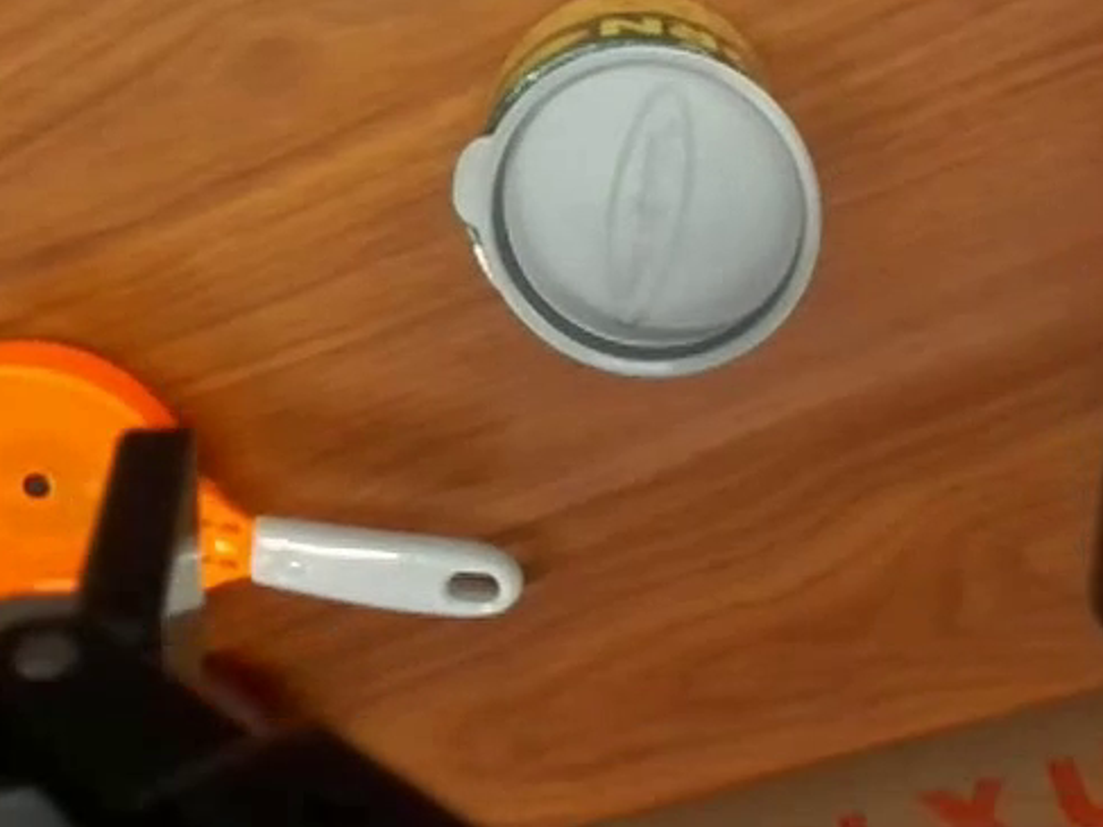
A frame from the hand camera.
the lid at column 637, row 202 grip opening	63 millimetres
